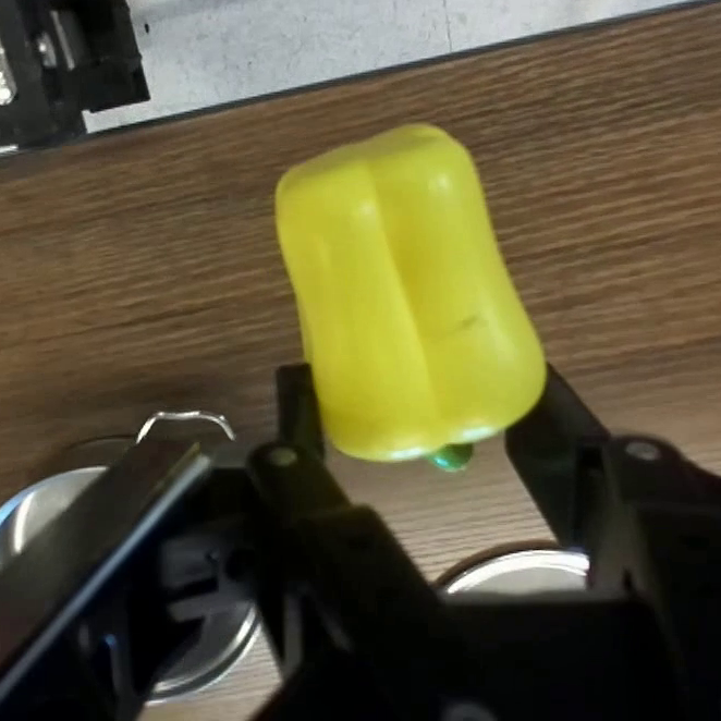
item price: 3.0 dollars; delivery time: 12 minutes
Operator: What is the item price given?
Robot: The item price is 3.0 dollars.
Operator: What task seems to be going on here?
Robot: A gripper seems to be picking up or moving a yellow pepper.
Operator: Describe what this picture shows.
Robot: A black gripper holds a yellow toy-like bell pepper with a green stem above a brown wood-grain surface, with shiny metal round items partly visible below.
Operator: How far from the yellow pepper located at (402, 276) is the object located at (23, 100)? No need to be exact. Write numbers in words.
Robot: Thirteen centimetres.
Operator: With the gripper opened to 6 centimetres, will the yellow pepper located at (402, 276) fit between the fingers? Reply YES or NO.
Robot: YES.
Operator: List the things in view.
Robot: Yellow pepper, black gripper, round metal items, wood-grain surface, black object in the corner
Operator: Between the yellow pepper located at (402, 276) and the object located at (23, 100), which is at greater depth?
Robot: The object located at (23, 100).
